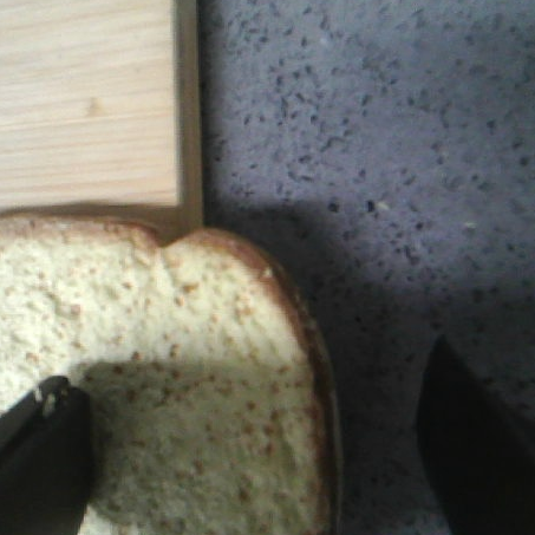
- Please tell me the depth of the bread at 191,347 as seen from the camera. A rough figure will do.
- 0.12 meters.
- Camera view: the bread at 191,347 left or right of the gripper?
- Left.
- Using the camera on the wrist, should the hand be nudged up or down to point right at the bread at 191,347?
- Up.
